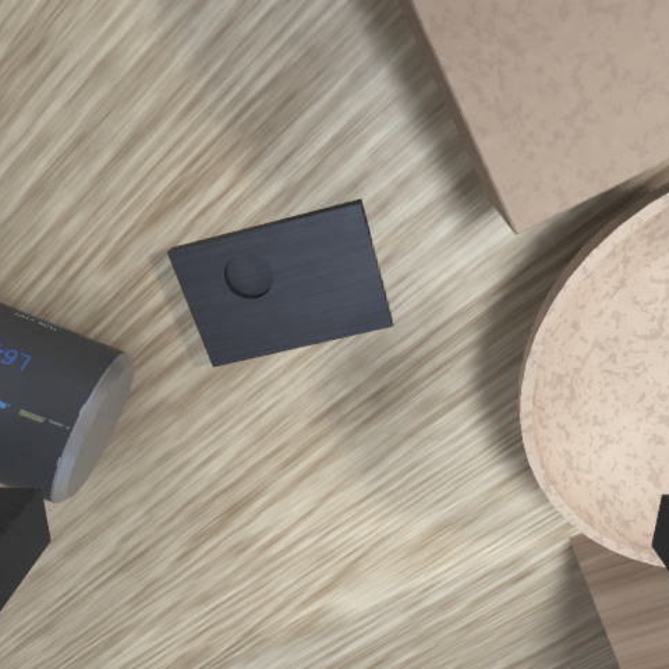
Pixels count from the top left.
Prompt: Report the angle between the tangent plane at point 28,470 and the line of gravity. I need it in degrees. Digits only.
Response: 85

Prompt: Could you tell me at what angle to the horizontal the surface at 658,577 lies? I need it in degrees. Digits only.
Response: 90

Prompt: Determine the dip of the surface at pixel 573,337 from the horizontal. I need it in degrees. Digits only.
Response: 37

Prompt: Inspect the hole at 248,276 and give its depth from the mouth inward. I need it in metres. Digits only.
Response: 0.005

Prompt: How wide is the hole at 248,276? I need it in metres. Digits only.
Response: 0.023

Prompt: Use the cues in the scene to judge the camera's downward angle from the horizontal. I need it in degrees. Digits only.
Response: 65

